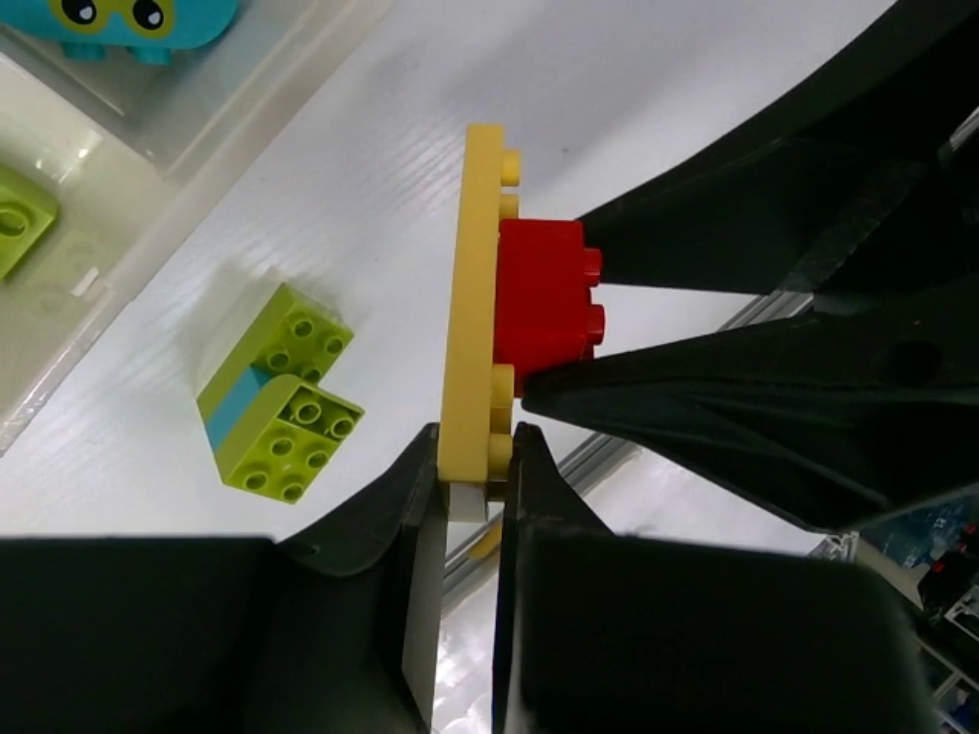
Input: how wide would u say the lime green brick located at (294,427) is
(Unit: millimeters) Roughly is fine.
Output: 45
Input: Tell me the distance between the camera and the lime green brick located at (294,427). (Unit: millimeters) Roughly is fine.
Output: 216
